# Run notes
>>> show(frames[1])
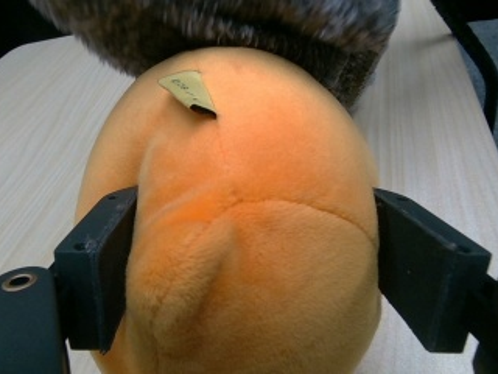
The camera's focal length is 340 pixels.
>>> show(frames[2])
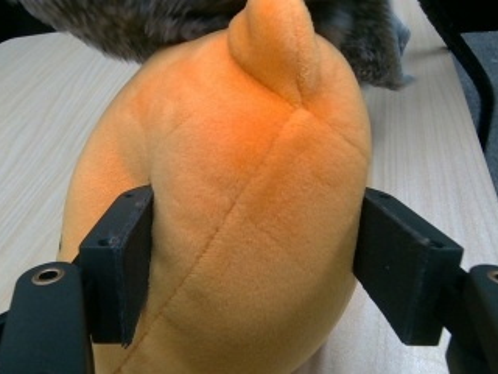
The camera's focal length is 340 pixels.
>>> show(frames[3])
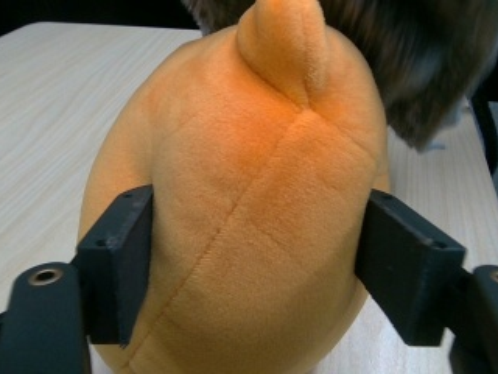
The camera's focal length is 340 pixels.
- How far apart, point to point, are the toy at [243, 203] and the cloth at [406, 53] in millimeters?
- 85 mm.
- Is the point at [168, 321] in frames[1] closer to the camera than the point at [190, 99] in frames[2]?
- Yes.
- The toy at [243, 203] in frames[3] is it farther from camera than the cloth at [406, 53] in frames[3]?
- No.
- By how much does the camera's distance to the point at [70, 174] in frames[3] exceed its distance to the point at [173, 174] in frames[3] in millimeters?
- 157 mm.
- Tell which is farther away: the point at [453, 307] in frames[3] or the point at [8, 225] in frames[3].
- The point at [8, 225] in frames[3].
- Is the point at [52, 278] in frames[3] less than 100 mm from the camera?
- Yes.
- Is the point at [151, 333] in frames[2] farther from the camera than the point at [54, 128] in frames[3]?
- No.
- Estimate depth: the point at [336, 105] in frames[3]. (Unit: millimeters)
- 81 mm.
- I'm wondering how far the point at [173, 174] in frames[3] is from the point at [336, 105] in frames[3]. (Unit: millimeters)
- 42 mm.
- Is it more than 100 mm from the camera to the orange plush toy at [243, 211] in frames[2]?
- No.
